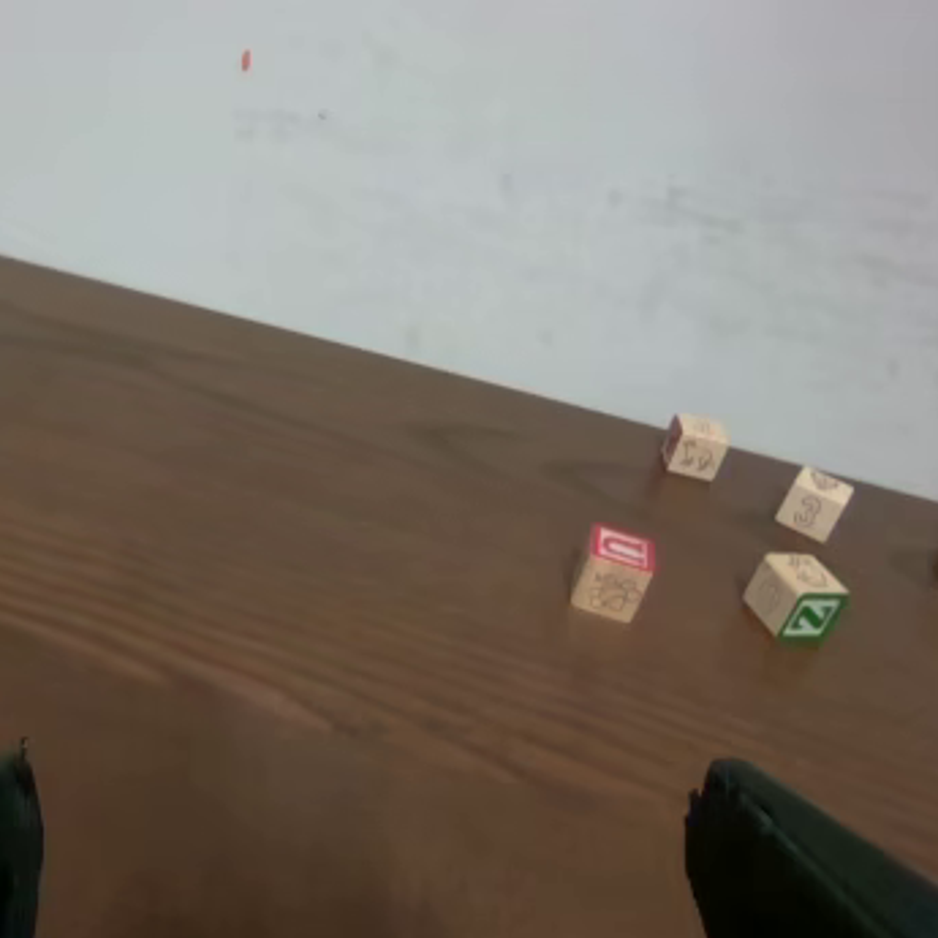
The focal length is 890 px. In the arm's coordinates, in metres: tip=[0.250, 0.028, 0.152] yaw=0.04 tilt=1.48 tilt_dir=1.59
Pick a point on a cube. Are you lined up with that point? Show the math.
Cube: pixel (800, 599)
Where the gripper would land, going straight down: below the image
Gap right in the image ≈ 0.238 m
Gap up in the image ≈ 0.264 m
Image right, in the arm's axes = (cos(yaw), sin(yaw)) = (cos(0.04), sin(0.04)) = (0.999, 0.040)
Image up, in the arm's axes = (-sin(yaw), cos(yaw)) = (-0.040, 0.999)
Move = gap right × image right + gap up × image up = 0.238 × (0.999, 0.040) + 0.264 × (-0.040, 0.999) = (0.227, 0.273) m
New position = tip + move = (0.250, 0.028) + (0.227, 0.273) = (0.477, 0.301) m
Distance to move = √(0.227² + 0.273²) = 0.355 m
Lined up (within 0.02 m)? 0.355 ≥ 0.02, so no
